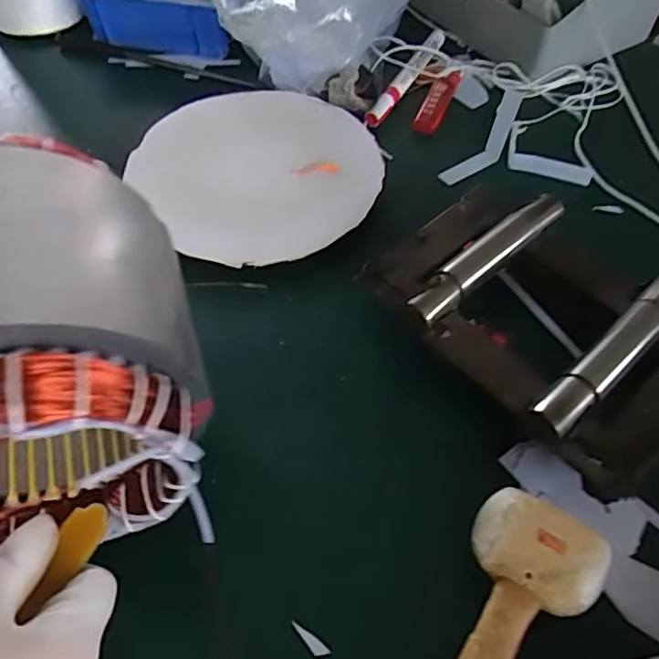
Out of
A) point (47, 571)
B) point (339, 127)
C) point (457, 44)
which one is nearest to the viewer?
point (47, 571)

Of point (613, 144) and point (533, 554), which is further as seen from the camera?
point (613, 144)

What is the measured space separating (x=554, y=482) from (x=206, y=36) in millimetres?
485

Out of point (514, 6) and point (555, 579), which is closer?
point (555, 579)

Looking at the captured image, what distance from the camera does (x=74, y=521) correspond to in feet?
0.93

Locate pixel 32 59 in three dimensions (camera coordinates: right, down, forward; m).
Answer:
(-0.306, -0.277, 0.602)

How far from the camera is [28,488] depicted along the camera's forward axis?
0.29 metres

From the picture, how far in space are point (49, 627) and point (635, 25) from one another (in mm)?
648

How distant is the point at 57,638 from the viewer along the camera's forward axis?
0.24 metres

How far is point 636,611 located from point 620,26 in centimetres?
49.2

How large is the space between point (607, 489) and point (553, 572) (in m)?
0.06

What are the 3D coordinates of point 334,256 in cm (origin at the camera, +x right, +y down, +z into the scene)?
(0.3, -5.1, 40.8)

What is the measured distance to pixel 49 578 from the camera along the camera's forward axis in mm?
260

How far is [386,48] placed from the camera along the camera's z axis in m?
0.54

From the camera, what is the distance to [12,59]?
0.60 meters

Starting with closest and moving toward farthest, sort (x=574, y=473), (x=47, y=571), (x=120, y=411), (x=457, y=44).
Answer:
(x=120, y=411) < (x=47, y=571) < (x=574, y=473) < (x=457, y=44)

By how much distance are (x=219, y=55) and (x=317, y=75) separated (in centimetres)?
11.6

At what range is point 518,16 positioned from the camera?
0.51 m

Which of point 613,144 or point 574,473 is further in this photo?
point 613,144

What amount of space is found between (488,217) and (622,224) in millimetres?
130

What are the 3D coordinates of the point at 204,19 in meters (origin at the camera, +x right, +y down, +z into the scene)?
(-0.114, -0.283, 0.534)

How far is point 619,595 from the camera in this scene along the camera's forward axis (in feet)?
0.97

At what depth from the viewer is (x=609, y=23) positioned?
51.7 cm
